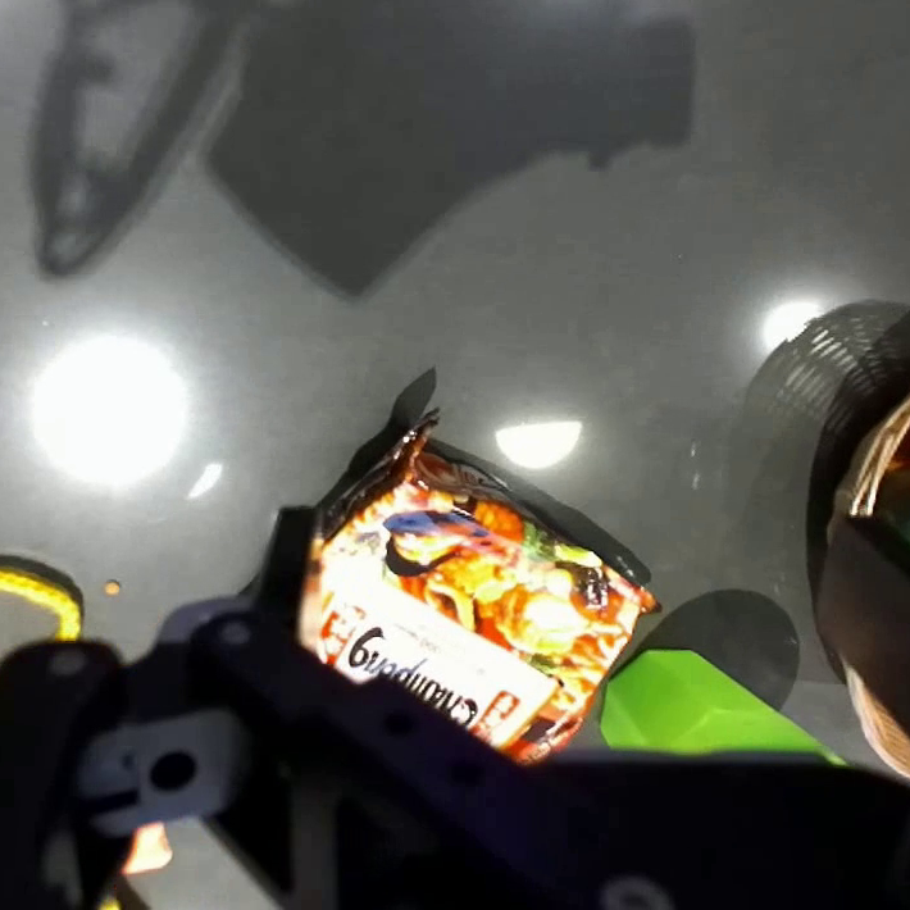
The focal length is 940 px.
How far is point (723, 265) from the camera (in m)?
0.431
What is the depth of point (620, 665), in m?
0.479
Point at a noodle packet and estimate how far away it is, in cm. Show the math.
Pixel: (463, 606)
Endpoints: (331, 498), (586, 710)
Span in the image = sqrt((586 - 331)^2 + (710 - 498)^2) = 332 px
Physical span: about 15.5 cm
Depth = focal length * physical span / span in the image = 940 * 15.5 / 332 = 43.9 cm
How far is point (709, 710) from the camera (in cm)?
41.7
